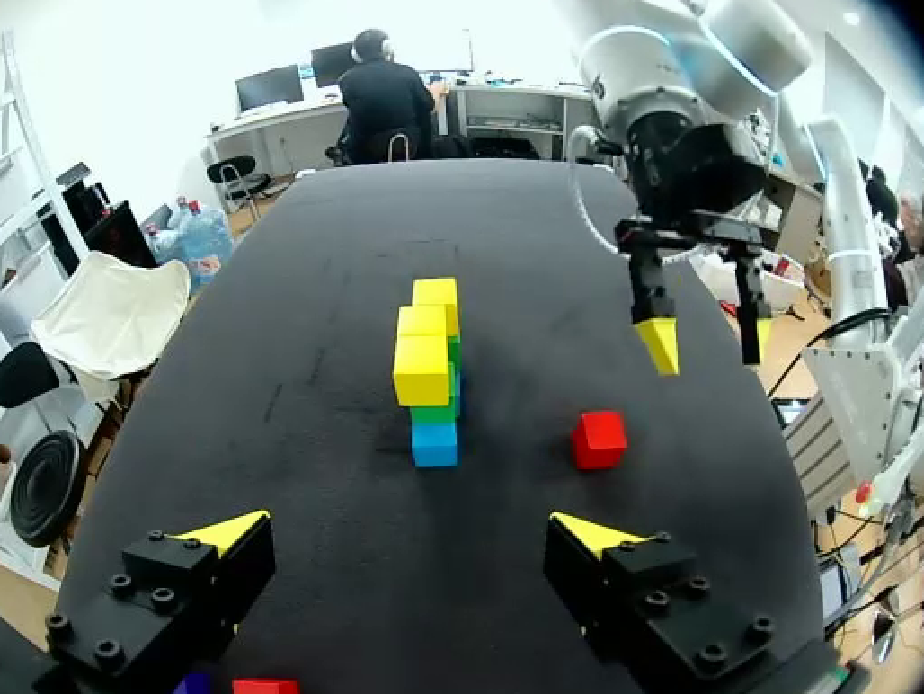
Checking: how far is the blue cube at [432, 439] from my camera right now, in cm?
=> 25.1 cm
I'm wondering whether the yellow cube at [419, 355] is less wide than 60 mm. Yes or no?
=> yes
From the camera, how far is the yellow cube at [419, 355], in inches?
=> 8.7 in
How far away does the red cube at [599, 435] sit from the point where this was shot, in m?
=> 0.237 m
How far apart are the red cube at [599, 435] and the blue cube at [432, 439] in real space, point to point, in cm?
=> 11.7 cm
